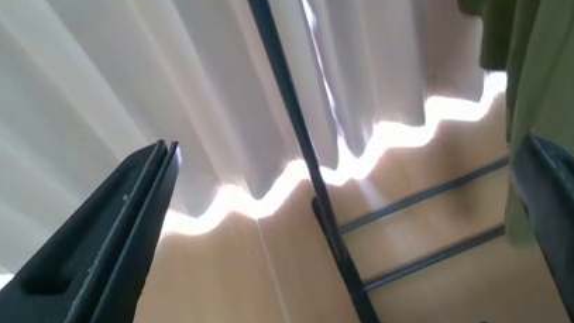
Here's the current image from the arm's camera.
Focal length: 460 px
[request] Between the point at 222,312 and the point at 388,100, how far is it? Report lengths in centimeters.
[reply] ~62.8 centimeters
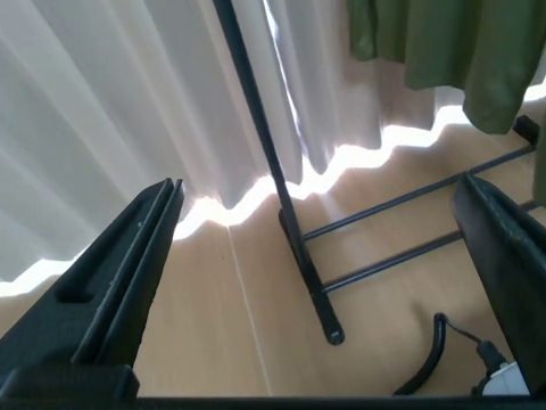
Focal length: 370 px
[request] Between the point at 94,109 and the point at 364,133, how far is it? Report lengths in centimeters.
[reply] ~65.0 centimeters
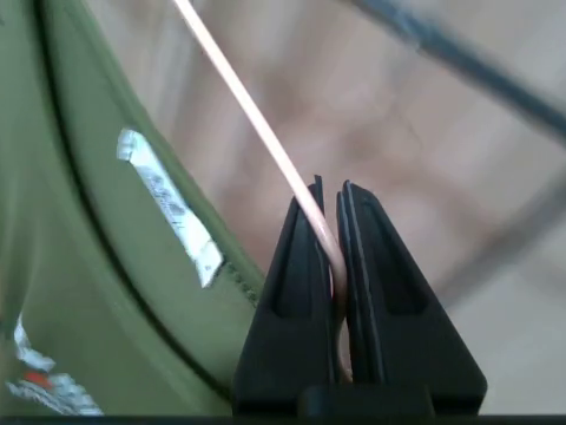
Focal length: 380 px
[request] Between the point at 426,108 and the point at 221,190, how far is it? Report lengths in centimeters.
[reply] ~46.1 centimeters
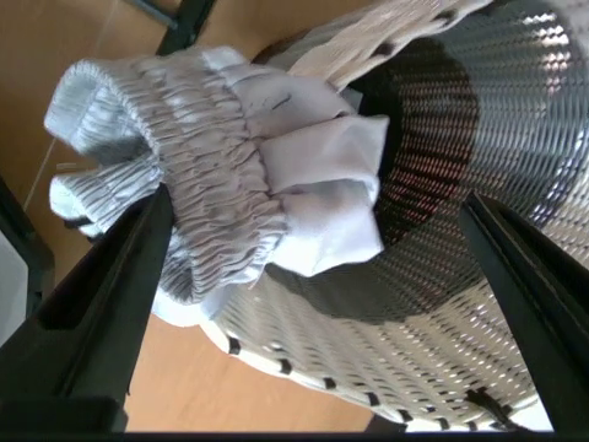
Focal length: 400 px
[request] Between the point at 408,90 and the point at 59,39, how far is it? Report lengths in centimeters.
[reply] ~51.3 centimeters
